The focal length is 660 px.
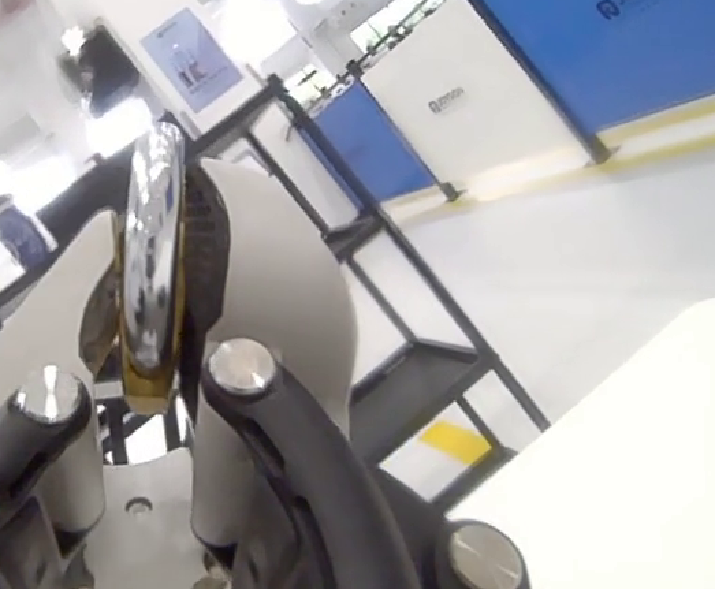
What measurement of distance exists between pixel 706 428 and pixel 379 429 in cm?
89.6

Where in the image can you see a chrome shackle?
[155, 201]

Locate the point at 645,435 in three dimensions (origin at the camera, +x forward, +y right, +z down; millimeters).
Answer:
(594, 220, 108)

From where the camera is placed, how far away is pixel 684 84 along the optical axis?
9.193 feet

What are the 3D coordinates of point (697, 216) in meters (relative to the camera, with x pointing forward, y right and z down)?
(2.374, 1.058, -0.256)

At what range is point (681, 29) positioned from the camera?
8.601ft

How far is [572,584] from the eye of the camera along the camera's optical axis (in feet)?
1.659

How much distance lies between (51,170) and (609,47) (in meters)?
5.179

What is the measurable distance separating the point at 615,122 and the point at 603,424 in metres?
2.829

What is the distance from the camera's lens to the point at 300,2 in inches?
250.42

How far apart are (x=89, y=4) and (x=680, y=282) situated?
2.968 m

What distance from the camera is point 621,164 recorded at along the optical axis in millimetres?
3120

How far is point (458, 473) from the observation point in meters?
1.921

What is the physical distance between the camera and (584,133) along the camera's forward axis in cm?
329.1

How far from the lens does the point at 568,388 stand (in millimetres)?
2070
